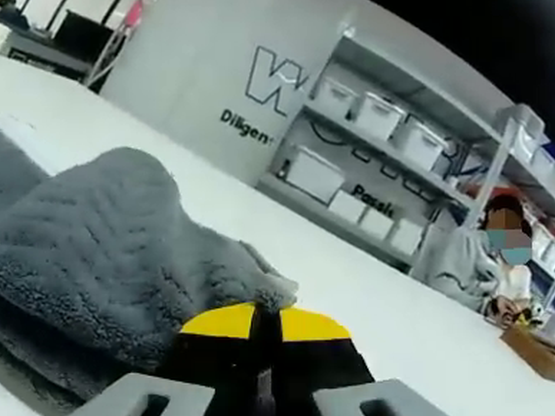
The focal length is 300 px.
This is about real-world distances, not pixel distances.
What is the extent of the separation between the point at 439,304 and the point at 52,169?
2.841ft

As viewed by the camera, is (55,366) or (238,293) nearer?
(55,366)

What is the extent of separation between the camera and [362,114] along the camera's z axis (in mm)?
1843

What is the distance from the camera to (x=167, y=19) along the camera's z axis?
221.2 centimetres

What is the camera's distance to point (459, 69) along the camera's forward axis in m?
2.312

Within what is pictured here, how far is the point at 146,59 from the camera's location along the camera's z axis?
228.4 centimetres

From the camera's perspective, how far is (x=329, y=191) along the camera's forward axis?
2.178 m

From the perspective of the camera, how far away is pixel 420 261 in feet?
4.352

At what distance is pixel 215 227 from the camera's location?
1.320 feet

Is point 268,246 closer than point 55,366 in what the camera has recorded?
No

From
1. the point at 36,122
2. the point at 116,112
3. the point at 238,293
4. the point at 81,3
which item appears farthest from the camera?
the point at 81,3

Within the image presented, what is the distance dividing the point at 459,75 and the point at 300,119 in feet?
5.405

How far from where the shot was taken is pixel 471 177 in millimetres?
2436

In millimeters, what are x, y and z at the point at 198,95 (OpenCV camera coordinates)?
(-679, -966, 2433)

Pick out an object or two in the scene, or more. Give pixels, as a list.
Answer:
- towel (68, 254)

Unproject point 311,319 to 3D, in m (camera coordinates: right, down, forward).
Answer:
(0.013, 0.041, 0.105)

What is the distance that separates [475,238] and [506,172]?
1.648 meters

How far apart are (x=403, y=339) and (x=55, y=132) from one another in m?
0.567
